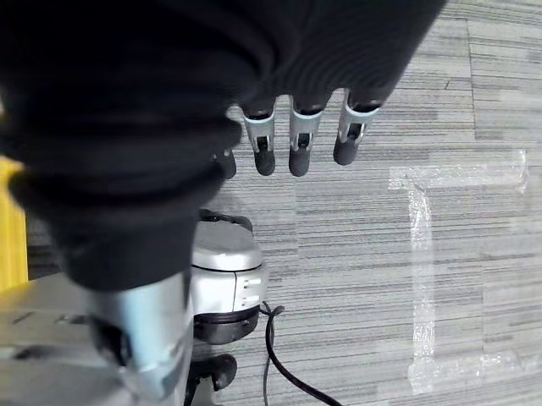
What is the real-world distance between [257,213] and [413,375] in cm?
54.7

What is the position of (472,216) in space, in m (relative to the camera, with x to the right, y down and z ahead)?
(0.515, 0.000, 0.644)

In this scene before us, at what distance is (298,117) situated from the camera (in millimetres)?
134

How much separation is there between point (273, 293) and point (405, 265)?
1.045 feet

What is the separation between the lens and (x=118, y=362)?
9.3 centimetres

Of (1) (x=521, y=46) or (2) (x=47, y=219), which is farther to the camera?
(1) (x=521, y=46)

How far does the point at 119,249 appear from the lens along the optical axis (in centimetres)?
7.2

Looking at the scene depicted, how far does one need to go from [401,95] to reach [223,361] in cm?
72.1

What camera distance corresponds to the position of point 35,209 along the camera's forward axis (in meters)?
0.063

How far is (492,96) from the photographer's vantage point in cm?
63.8

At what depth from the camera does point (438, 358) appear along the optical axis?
0.651m

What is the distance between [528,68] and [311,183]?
2.060 ft

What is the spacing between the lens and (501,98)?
0.641m

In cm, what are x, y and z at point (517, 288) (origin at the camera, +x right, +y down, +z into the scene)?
(64.9, 18.1, 66.4)

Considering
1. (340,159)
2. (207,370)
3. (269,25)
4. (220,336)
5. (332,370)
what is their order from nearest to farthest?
(269,25) < (340,159) < (220,336) < (207,370) < (332,370)

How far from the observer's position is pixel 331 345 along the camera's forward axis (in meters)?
0.622

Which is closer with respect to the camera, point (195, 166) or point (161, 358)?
point (195, 166)

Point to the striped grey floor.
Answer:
(440,101)
